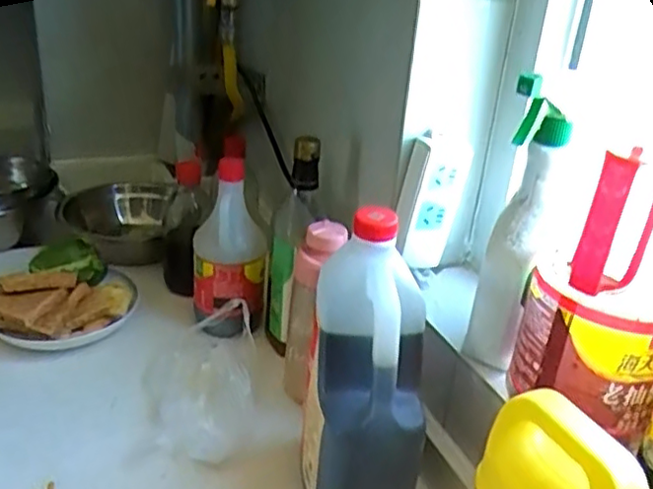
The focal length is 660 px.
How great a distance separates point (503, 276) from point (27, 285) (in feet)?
2.007

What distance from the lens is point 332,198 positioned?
30.12 inches

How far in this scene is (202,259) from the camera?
0.790 metres

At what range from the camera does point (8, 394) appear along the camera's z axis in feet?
2.596

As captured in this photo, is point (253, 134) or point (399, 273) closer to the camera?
point (399, 273)

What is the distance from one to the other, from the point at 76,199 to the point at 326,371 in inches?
32.05

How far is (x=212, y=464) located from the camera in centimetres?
60.4

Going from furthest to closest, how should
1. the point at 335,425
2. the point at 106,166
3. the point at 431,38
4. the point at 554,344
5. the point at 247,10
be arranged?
1. the point at 106,166
2. the point at 247,10
3. the point at 431,38
4. the point at 335,425
5. the point at 554,344

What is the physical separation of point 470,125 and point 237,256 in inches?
12.50

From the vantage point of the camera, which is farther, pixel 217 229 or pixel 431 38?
pixel 217 229

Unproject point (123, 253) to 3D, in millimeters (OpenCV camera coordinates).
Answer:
(-337, 16, 1095)

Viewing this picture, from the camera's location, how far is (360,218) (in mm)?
518

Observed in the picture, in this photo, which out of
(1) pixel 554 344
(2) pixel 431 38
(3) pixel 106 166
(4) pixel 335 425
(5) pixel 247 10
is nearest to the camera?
(1) pixel 554 344

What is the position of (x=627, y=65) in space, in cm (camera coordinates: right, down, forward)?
(30.0, -17.8, 65.5)

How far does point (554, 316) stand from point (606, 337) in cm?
3.6

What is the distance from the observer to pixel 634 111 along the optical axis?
0.681 metres

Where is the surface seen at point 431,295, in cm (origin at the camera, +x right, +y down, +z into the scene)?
(11.4, 5.5, 71.3)

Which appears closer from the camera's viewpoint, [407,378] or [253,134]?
[407,378]

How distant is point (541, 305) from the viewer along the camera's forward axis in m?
0.476

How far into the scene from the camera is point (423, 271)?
2.279 ft

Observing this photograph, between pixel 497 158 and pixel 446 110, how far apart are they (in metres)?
0.090

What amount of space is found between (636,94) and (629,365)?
13.62 inches

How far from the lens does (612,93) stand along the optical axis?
2.184 ft
